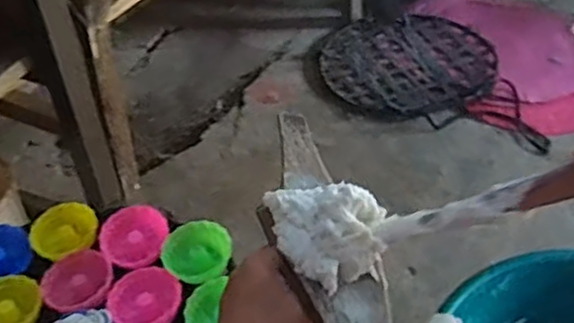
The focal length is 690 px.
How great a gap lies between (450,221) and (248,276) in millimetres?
128

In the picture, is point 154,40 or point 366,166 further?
point 154,40

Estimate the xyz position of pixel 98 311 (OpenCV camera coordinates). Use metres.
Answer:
(-0.155, 0.124, 0.567)

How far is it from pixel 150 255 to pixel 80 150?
10.97 inches

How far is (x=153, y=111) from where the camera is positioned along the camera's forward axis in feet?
4.979

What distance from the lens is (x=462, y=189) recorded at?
1.220 metres

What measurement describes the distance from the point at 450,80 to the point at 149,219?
959 mm

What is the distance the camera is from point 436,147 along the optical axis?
129.9 cm

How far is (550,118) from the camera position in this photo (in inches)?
53.61

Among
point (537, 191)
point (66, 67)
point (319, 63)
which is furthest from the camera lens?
point (319, 63)

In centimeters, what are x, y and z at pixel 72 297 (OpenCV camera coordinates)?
(-18.7, 11.9, 60.0)

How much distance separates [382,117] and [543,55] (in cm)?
40.1

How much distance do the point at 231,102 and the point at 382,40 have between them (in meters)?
0.385

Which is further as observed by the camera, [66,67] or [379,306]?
[66,67]

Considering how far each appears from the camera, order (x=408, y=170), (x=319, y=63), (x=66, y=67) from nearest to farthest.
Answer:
(x=66, y=67)
(x=408, y=170)
(x=319, y=63)

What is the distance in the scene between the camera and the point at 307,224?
1.281ft

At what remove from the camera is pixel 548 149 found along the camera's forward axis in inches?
50.71

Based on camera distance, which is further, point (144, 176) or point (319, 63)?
point (319, 63)

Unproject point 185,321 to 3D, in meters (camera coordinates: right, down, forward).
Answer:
(-0.083, 0.131, 0.565)

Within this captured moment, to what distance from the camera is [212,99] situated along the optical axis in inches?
59.96

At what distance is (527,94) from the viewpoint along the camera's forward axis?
140.5 cm

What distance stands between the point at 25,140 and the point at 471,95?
0.911 meters

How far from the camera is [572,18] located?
1.650 meters
